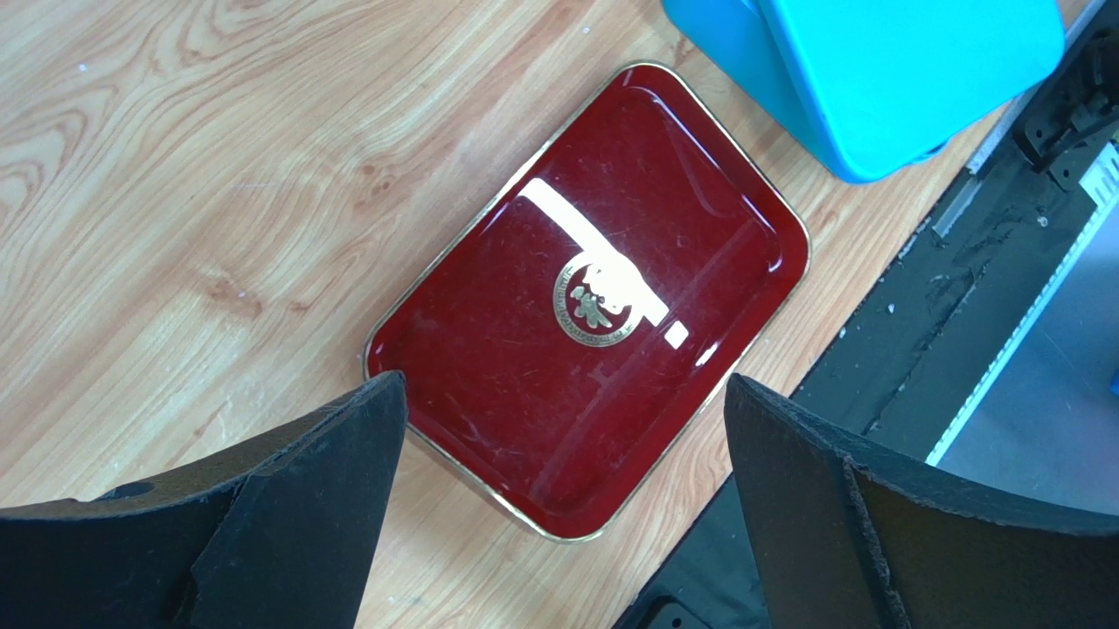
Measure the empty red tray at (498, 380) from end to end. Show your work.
Physical span ~ 24.1 cm
Edges: (455, 464), (742, 150)
Span in the image = sqrt((742 - 455)**2 + (464 - 150)**2) = 425 px
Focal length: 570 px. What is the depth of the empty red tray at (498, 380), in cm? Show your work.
Depth = focal length * physical span / span in the image = 570 * 24.1 / 425 = 32.3 cm
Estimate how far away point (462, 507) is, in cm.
31.2
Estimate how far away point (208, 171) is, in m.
0.269
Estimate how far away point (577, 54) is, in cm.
31.9
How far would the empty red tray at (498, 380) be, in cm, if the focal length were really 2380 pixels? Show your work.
Depth = focal length * physical span / span in the image = 2380 * 24.1 / 425 = 135.0 cm
